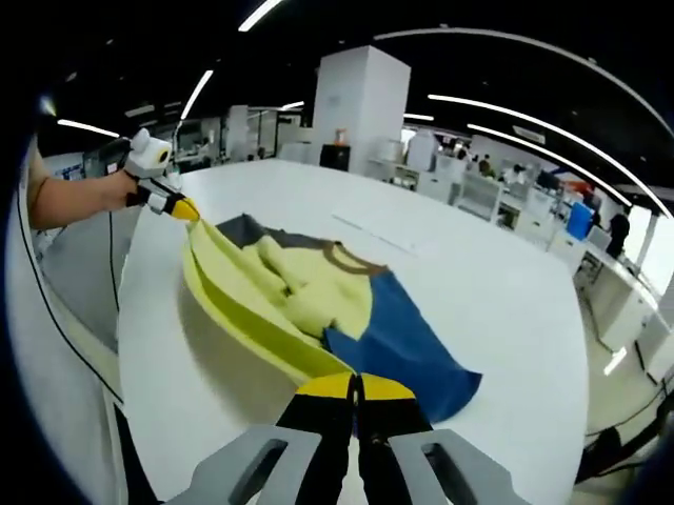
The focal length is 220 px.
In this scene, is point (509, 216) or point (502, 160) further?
point (502, 160)

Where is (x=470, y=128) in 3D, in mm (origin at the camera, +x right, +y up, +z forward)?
(3430, 3943, 4663)

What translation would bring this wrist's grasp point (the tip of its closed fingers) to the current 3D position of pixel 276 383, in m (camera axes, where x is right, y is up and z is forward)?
(-0.084, -0.061, 0.069)

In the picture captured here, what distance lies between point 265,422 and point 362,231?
1.516 ft

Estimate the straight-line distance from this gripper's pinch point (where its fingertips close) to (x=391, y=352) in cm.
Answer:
11.6

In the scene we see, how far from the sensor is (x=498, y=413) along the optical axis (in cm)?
17.0

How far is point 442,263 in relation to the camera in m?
0.449

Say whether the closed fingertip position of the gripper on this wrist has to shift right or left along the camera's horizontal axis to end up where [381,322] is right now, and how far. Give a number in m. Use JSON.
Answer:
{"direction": "right", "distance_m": 0.033}

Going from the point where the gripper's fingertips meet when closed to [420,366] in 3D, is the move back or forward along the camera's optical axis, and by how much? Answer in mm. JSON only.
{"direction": "forward", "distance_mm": 87}

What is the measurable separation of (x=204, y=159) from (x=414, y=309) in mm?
6044

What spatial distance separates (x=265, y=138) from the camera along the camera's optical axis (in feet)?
15.938

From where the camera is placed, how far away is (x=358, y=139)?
2.601m

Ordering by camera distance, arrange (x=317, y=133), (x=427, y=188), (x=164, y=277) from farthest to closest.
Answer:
(x=317, y=133) > (x=427, y=188) > (x=164, y=277)

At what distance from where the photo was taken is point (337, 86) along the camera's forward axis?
2470mm

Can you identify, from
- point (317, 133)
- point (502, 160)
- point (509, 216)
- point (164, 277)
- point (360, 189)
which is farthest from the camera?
point (502, 160)

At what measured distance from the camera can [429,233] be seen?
59.0 cm

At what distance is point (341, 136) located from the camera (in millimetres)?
2626

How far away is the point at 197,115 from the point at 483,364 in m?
6.650

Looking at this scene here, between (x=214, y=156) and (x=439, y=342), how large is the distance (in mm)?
6195

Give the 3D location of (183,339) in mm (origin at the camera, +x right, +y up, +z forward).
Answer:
(-207, -89, 215)

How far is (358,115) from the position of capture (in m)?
2.453

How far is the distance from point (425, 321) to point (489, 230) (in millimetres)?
635

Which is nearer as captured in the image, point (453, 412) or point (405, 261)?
point (453, 412)

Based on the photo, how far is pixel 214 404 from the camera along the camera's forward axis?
160mm

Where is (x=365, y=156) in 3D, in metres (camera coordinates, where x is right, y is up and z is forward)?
(0.247, 1.558, 2.797)

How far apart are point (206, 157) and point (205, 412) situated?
19.969 ft

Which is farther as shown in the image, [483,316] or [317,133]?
[317,133]
